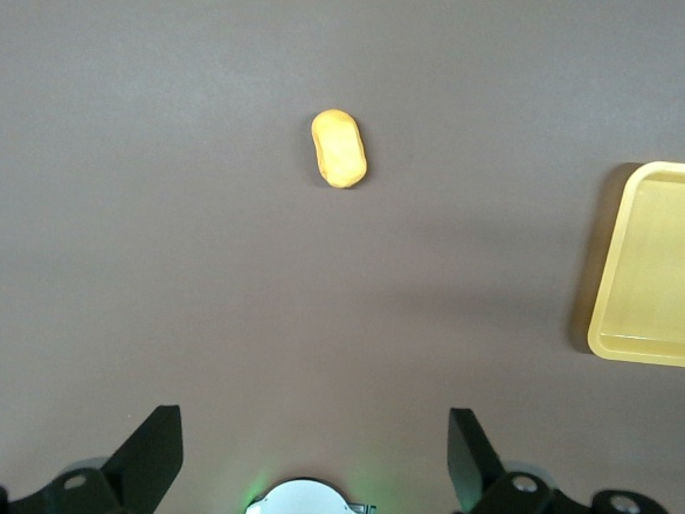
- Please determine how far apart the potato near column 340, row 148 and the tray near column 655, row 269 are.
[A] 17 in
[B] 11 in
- A
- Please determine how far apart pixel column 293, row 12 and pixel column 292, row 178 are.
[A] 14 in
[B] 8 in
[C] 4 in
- B
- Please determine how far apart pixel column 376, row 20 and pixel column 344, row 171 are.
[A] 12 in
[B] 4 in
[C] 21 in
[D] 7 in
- D
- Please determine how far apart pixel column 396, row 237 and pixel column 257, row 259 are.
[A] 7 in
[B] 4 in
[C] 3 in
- A
